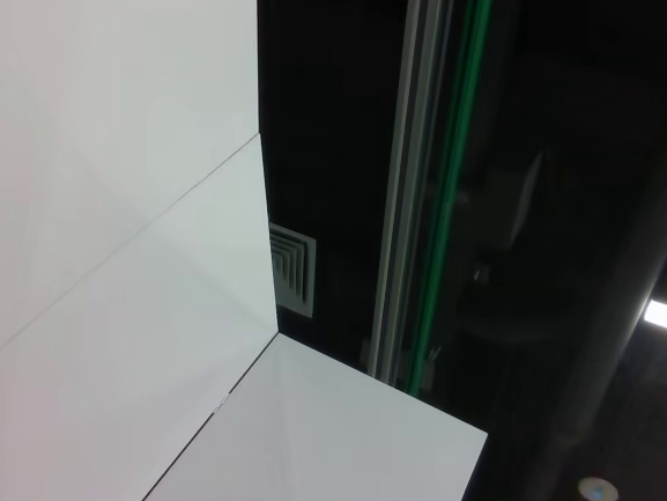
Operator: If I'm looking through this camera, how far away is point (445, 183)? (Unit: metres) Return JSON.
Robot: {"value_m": 2.51}
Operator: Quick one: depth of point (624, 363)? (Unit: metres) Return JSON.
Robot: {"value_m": 2.78}
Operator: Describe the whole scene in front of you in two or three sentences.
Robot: Large, smooth white panels with thin seams between them fill the left and bottom of the view. Beyond their edges is a dark area with a square louvred vent, long grey and green strips, and a dim pipe-like shape. A bright white light shows at the far right.
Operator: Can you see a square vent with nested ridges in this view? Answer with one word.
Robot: Yes
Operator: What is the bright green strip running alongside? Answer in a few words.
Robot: Pale grey parallel strips
